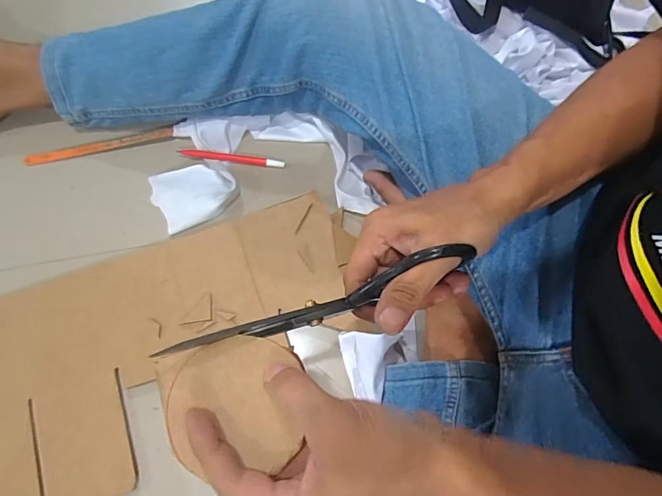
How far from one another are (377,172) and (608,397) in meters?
0.298

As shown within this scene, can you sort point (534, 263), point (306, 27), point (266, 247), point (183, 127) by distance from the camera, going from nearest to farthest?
point (534, 263), point (306, 27), point (266, 247), point (183, 127)

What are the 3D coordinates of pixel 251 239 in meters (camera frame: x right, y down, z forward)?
(-0.093, -0.010, 0.499)

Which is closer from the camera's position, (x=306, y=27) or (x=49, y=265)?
(x=306, y=27)

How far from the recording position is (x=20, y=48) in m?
0.520

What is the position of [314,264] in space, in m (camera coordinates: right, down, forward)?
(-0.018, 0.018, 0.484)

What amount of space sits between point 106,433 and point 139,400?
4.4 centimetres

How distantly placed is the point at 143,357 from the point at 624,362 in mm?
449

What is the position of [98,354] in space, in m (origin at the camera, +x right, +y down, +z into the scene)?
(-0.256, 0.118, 0.467)

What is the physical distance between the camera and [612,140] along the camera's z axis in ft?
1.041

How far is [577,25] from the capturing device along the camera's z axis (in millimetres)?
566

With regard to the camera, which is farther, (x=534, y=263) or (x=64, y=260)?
(x=64, y=260)

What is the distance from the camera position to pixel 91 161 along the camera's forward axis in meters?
0.551

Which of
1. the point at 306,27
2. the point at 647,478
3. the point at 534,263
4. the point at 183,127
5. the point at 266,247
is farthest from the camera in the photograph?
the point at 183,127

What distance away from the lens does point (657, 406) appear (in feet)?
0.921

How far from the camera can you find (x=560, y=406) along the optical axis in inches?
13.00

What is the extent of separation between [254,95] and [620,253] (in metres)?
0.400

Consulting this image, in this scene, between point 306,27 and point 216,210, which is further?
point 216,210

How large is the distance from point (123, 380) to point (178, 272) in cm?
12.9

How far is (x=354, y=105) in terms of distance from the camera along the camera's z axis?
44.4 centimetres

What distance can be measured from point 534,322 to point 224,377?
10.10 inches

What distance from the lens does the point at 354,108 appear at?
44.5 cm

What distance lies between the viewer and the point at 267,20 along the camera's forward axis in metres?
0.448
